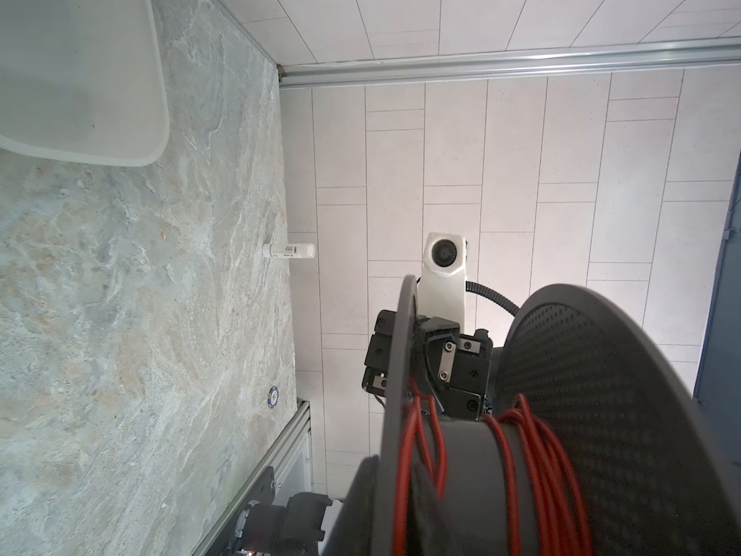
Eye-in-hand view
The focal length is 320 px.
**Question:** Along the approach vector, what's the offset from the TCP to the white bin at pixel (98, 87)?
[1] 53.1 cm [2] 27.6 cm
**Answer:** 2

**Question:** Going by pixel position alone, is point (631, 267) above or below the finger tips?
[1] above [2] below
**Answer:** 1

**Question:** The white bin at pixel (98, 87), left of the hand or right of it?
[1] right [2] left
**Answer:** 2

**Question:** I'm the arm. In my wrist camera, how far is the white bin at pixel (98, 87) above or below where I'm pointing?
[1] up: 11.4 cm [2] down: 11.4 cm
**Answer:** 1

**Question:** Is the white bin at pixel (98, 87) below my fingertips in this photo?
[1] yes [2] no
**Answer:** 2

